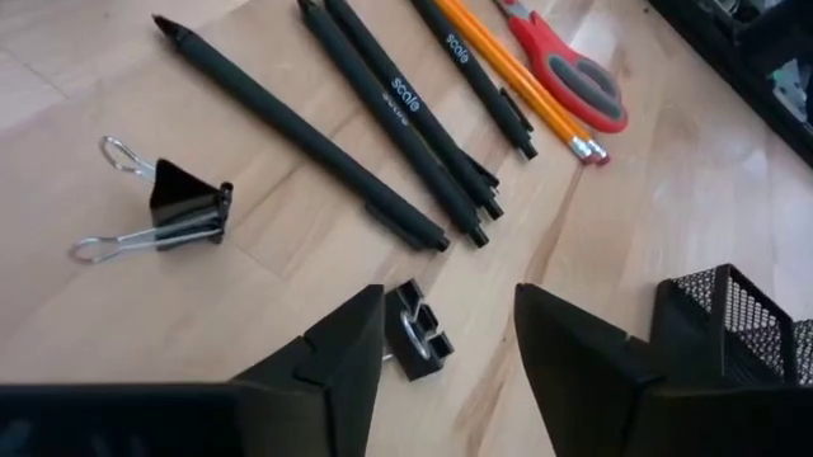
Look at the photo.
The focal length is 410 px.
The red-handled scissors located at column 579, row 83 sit 26.1 cm from the camera.
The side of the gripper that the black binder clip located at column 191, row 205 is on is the left.
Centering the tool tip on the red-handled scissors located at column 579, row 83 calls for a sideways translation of 9.8 cm to the right.
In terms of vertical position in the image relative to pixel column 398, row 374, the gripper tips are further up.
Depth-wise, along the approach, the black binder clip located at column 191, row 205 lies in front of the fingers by 0.9 cm.
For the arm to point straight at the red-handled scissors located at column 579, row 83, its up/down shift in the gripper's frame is 5.2 cm up.
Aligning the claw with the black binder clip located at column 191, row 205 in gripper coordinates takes 6.9 cm to the left and 2.4 cm up.
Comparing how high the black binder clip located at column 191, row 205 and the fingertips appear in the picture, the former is higher.
